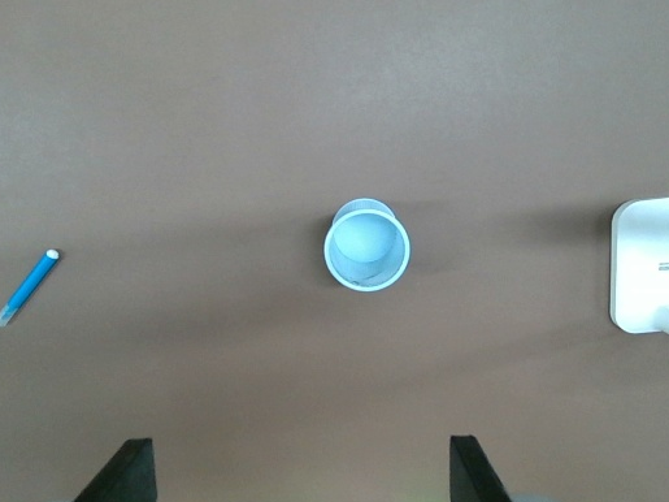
depth of pixel [369, 354] (centimeters): 66.2
depth of pixel [664, 466] (centimeters): 68.6
depth of pixel [74, 90] (centimeters): 59.9
depth of pixel [560, 99] (centimeters): 58.4
depth of pixel [201, 438] (centimeters): 69.7
depth of pixel [522, 453] (centimeters): 68.8
